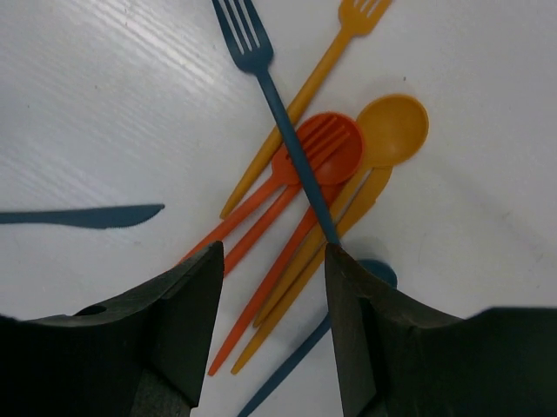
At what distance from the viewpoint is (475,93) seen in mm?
208

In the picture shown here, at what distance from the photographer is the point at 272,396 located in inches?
9.96

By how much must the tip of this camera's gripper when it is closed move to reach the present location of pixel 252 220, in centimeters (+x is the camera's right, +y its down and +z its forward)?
(-1.5, -1.0, 6.4)

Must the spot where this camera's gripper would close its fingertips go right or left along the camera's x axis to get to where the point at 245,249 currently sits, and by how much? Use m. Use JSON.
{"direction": "left", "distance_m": 0.019}

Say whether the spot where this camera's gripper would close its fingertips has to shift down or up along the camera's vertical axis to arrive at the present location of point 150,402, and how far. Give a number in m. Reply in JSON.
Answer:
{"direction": "down", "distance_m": 0.025}

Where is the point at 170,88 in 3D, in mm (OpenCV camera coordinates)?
(-65, -66, 190)

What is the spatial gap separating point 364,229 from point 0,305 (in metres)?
0.236

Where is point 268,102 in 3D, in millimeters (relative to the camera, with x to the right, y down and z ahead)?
(-10, -58, 191)

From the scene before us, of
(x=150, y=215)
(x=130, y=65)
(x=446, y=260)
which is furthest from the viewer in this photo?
(x=446, y=260)

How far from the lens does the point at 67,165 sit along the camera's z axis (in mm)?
195

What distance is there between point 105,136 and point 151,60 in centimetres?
5.0

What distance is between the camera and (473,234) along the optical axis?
0.767ft

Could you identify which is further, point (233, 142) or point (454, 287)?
point (454, 287)

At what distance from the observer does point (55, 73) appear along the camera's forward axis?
182 millimetres

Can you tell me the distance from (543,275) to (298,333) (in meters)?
0.186

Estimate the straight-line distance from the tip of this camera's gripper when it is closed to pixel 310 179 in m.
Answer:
0.063

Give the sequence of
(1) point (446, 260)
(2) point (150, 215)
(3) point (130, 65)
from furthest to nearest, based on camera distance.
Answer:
(1) point (446, 260)
(2) point (150, 215)
(3) point (130, 65)

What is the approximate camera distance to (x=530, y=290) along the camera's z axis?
9.88 inches

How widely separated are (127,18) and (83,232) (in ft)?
0.410

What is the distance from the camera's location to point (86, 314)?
0.236 feet

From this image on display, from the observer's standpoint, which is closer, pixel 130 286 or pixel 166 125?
pixel 166 125

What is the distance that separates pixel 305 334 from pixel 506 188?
0.170 m

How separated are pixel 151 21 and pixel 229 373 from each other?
23.0 centimetres

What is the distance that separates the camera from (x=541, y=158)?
0.224 metres

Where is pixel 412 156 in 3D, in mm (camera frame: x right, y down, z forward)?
(80, -31, 215)

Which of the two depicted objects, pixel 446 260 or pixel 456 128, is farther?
pixel 446 260

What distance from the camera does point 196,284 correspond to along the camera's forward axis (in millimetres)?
105
